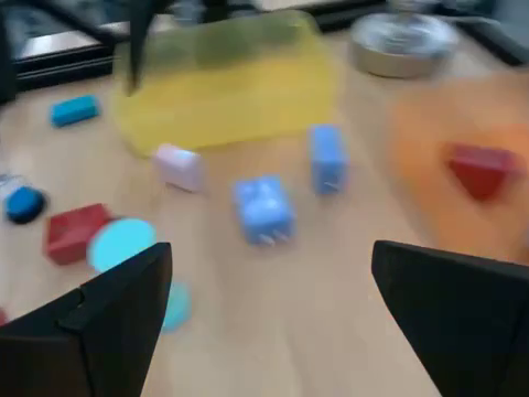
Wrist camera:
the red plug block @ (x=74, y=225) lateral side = left
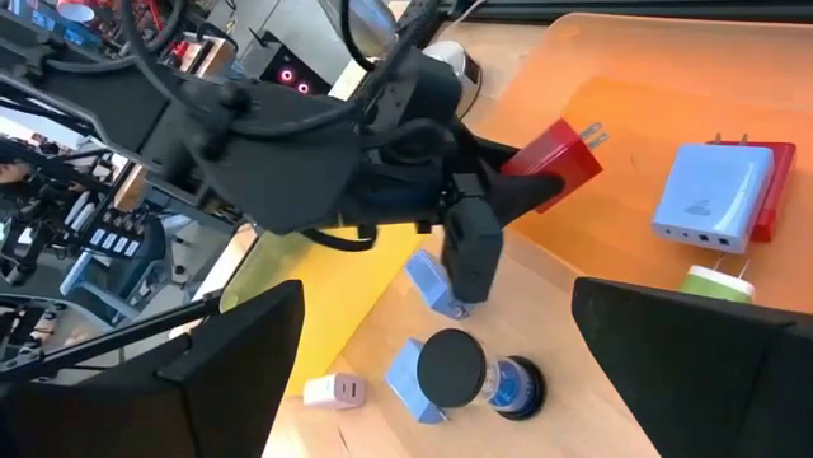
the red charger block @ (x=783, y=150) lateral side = right
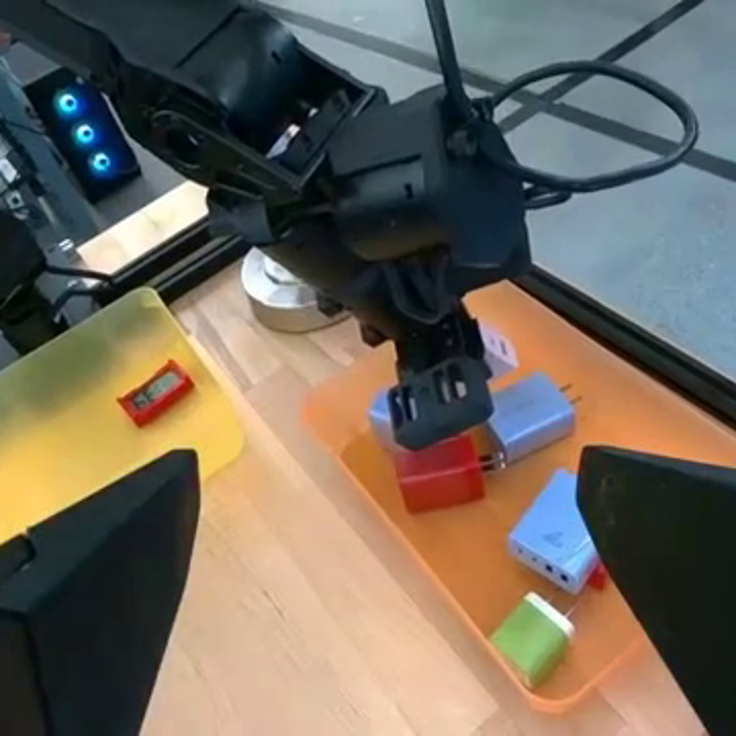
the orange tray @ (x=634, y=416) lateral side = right
